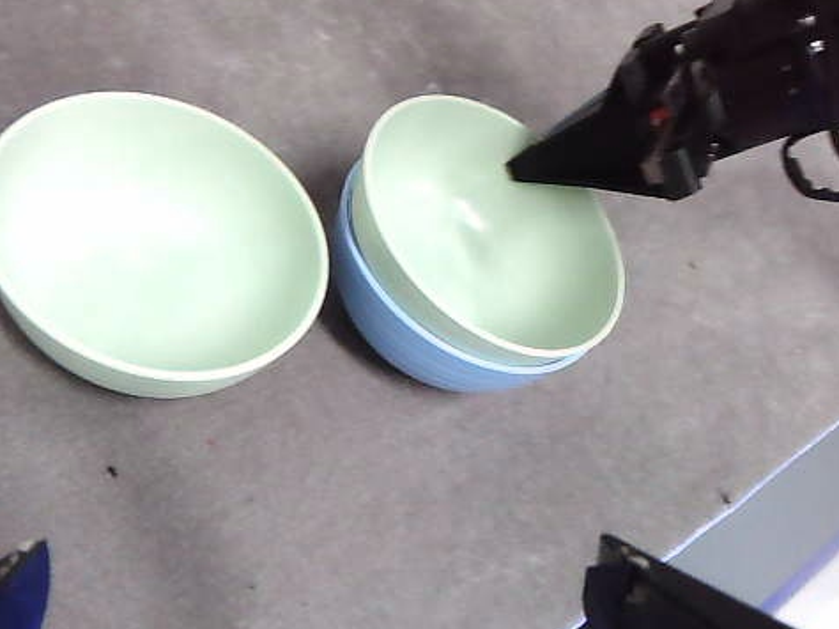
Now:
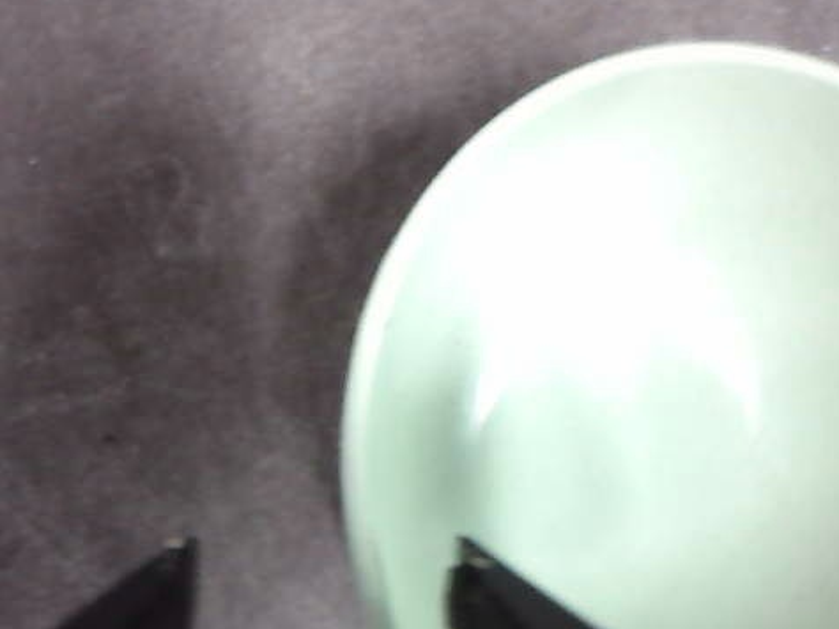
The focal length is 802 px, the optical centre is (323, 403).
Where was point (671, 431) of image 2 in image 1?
[181, 278]
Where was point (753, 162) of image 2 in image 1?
[168, 144]
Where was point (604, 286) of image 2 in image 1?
[129, 215]
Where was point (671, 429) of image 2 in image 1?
[181, 278]
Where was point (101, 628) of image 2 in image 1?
on the gripper
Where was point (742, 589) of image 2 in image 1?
[222, 333]
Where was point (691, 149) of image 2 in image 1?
[137, 140]
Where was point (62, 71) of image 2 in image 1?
out of view
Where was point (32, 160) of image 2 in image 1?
out of view
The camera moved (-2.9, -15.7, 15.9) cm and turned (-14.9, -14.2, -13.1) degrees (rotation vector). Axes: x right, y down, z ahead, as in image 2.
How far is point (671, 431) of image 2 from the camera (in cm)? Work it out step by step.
In image 1: (181, 278)
Lens distortion: small
Without the rotation = (181, 278) rotated by (14.9, 14.2, 13.1) degrees = (437, 44)
Disparity in y = 44 - 431 = -387 px
Pixels from centre = 44 - 403 = -359 px
Depth = (focal length × move down - pixels from centre × move ahead) / disparity = (802 × (-15.7) - (-359) × 15.9) / (-387) = (-12591.4 - (-5708.1)) / (-387) = -6883.3 / (-387) = 17.8 cm
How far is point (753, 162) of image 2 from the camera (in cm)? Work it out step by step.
In image 1: (168, 144)
Lens distortion: small
Without the rotation = (168, 144) rotated by (14.9, 14.2, 13.1) degrees = (457, -119)
Disparity in x = 457 - 753 = -296 px
Pixels from centre = 457 - 323 = 134 px
Depth = (focal length × move right - pixels from centre × move ahead) / disparity = (802 × (-2.9) - 134 × 15.9) / (-296) = (-2325.8 - 2130.6) / (-296) = -4456.4 / (-296) = 15.1 cm
